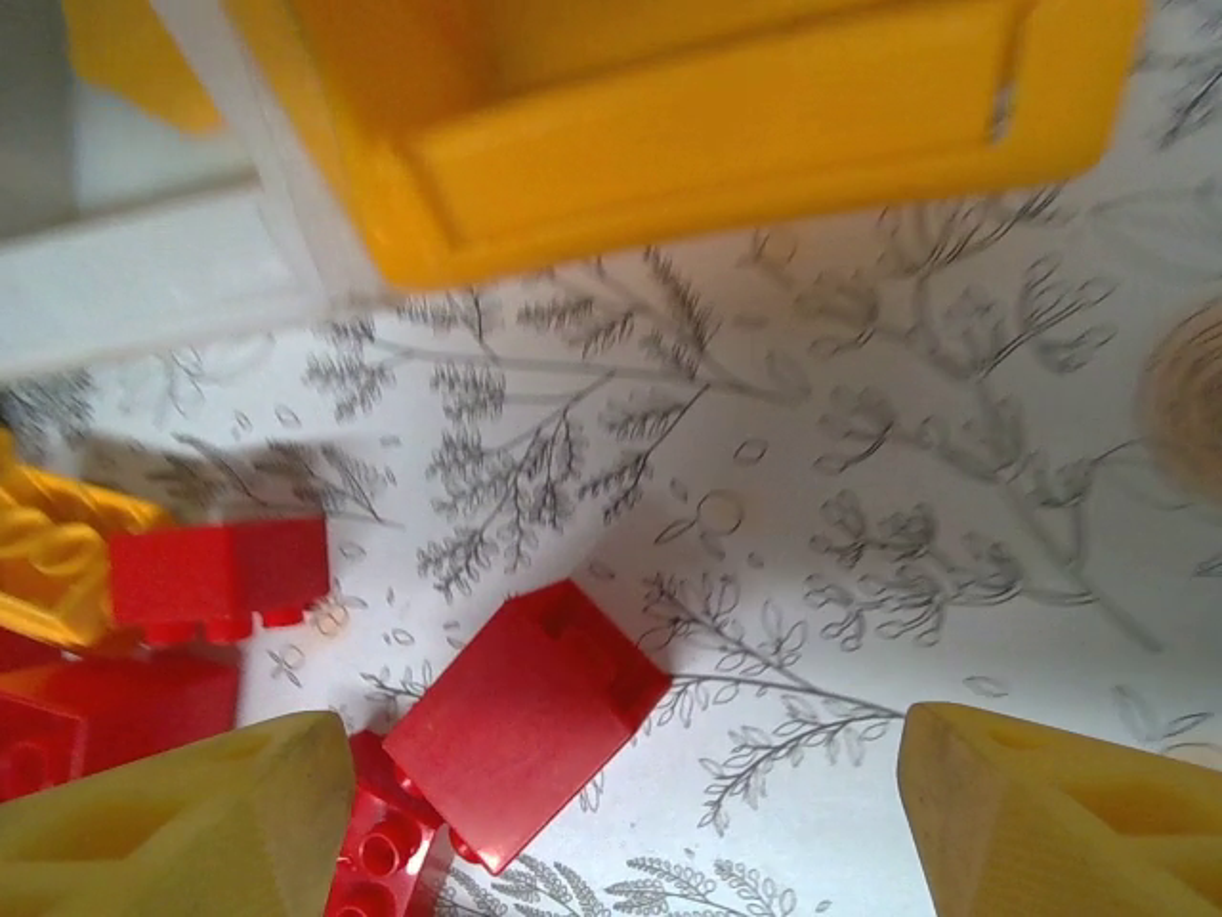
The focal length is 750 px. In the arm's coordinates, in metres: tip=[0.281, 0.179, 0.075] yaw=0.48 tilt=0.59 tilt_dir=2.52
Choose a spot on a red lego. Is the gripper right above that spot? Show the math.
Red lego: at (526, 717)
Going straight down, the gripper lands at: (711, 655)
Offset right in the picture ≈ -0.027 m
Offset up in the picture ≈ -0.006 m
Picture right, in the arm's axes = (cos(yaw), sin(yaw)) = (cos(0.48), sin(0.48)) = (0.887, 0.462)
Picture up, in the arm's axes = (-sin(yaw), cos(yaw)) = (-0.462, 0.887)
Move = offset right * picture right + offset up * picture up = -0.027 * (0.887, 0.462) + (-0.006) * (-0.462, 0.887) = (-0.021, -0.018) m
Goal = tip + move = (0.281, 0.179) + (-0.021, -0.018) = (0.260, 0.161) m
Distance to move = sqrt((-0.021)^2 + (-0.018)^2) = 0.028 m
Lined up (within 0.02 m)? 0.028 >= 0.02, so no
